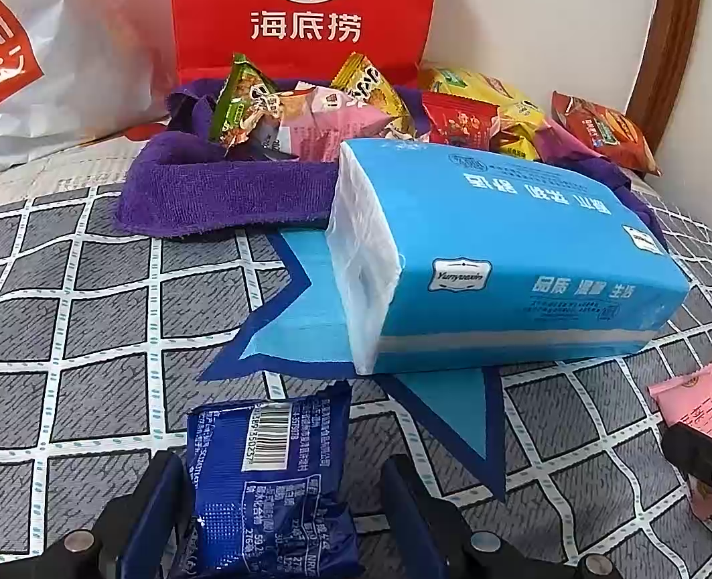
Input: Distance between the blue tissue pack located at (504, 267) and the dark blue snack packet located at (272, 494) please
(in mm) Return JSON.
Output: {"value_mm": 91}
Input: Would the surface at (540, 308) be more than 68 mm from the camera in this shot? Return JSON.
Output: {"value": true}
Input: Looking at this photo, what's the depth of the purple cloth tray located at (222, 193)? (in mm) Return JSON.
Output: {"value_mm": 177}
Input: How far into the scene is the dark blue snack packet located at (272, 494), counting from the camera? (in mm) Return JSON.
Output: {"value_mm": 89}
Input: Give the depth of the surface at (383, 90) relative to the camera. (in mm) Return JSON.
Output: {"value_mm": 305}
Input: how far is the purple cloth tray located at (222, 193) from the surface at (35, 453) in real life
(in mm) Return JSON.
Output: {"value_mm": 133}
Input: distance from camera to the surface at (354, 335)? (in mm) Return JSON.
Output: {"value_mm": 152}
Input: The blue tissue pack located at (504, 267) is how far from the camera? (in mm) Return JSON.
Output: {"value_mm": 120}
